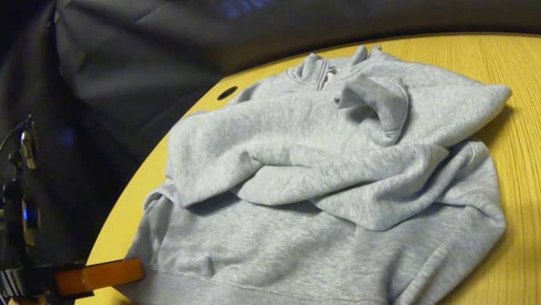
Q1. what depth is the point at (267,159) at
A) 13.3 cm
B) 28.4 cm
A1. B

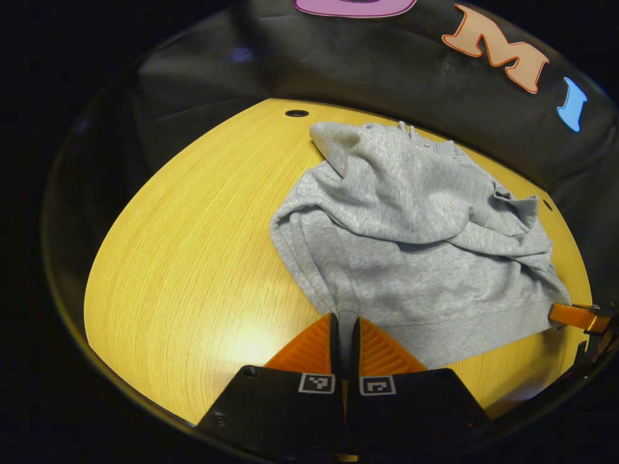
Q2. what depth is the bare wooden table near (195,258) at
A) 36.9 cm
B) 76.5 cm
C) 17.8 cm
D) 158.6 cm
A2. C

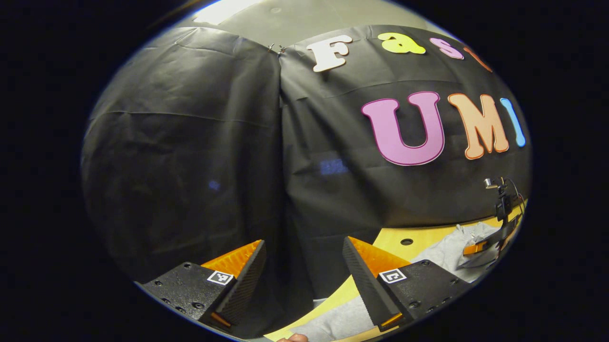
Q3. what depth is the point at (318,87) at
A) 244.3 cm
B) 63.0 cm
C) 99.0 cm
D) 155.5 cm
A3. B

